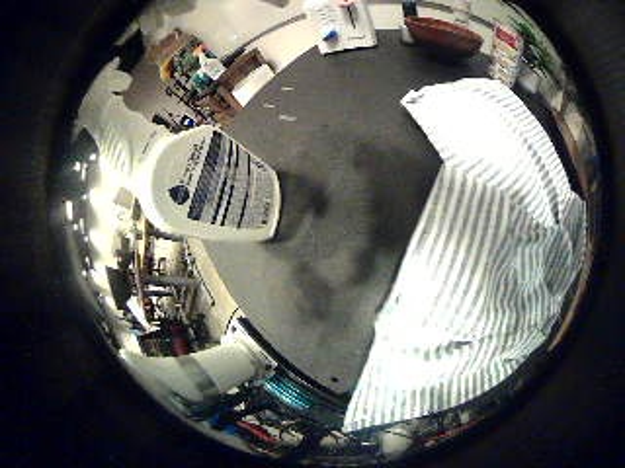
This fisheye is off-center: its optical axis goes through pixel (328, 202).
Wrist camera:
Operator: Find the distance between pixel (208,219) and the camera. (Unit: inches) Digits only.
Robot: 3.6
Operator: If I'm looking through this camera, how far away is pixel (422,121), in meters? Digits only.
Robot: 0.142
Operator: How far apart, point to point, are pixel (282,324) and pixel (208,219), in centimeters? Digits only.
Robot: 14.5
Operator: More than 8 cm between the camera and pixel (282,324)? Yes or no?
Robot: Yes
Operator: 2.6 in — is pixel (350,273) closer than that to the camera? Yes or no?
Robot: No
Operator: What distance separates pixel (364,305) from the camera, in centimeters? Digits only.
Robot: 11.9
